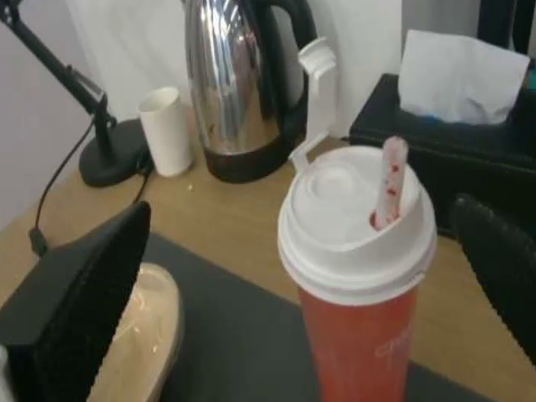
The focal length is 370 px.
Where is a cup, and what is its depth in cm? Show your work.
Location: (159, 111)
Opposite edges: (146, 138), (186, 126)
Span in pixels = √((186 − 146)² + (138 − 126)²) = 42 px
Physical span ≈ 6.5 cm
Depth = focal length × physical span / span in pixels = 370 × 6.5 / 42 = 57.3 cm
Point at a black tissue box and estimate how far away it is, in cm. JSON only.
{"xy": [498, 163], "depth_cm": 37.0}
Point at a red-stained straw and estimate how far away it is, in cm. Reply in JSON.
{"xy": [386, 213], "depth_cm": 18.4}
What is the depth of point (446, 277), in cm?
40.1
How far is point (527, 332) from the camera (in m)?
0.090
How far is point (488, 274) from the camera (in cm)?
10.3
